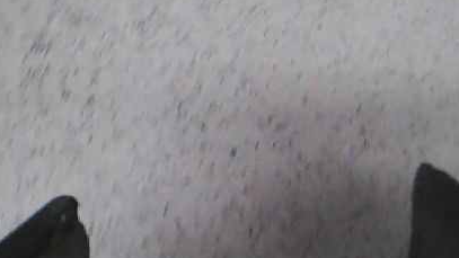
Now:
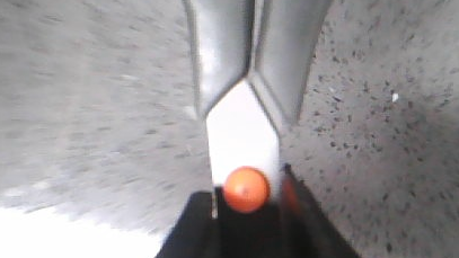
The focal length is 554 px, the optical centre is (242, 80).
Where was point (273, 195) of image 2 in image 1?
moved
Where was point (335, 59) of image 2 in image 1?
out of view
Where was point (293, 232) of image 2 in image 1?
on the gripper
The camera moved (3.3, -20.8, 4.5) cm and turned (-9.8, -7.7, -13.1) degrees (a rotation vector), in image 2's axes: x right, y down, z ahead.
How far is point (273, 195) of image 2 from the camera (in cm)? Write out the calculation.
Same point in image 1: it moved, so can't triangulate
Depth by eye ≈ 10.0 cm
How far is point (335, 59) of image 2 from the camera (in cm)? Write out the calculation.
Same point in image 1: out of view, so can't triangulate
Depth by eye ≈ 23.9 cm
